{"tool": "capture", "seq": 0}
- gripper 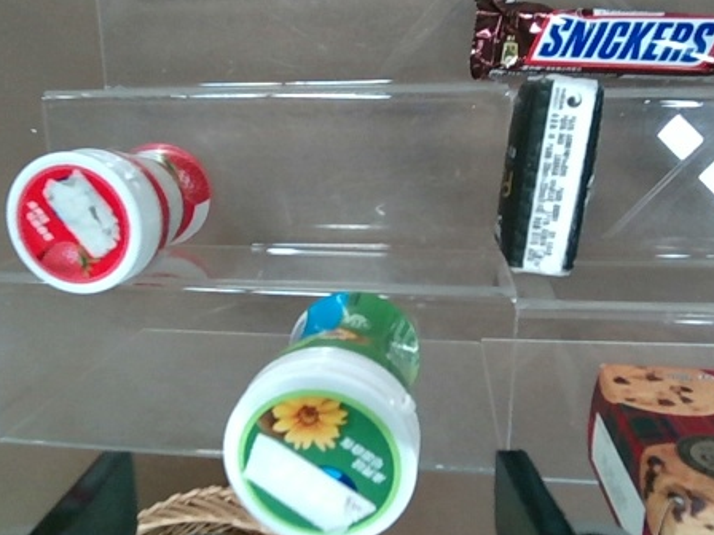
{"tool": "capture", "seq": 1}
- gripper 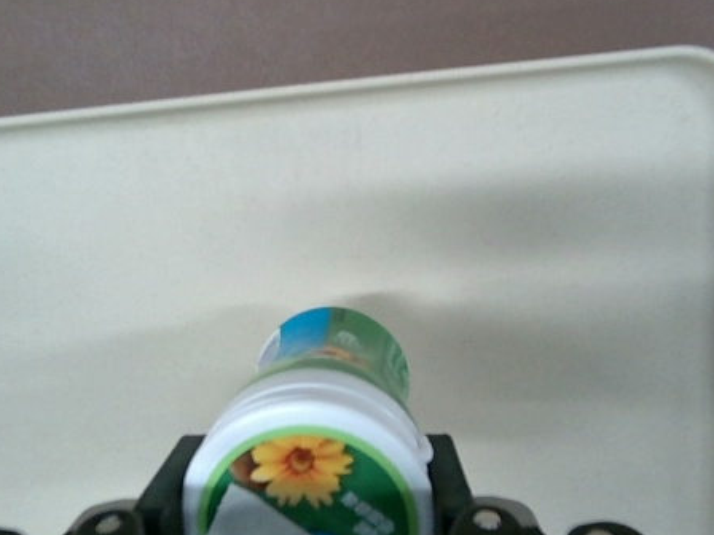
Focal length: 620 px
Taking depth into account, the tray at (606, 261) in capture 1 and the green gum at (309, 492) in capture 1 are 16.8 centimeters apart.
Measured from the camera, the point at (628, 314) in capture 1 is 24.9 centimeters away.
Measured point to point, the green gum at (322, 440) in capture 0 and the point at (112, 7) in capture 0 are 32.8 centimeters apart.
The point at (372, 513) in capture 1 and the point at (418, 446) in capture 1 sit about 1.7 centimeters from each other.
